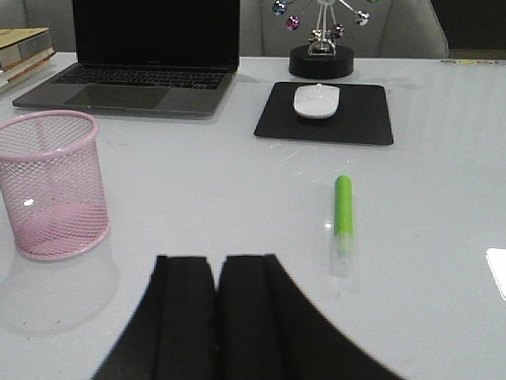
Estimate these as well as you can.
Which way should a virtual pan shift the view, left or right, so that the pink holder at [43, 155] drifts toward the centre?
left
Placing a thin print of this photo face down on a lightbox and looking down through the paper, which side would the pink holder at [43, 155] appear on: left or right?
right
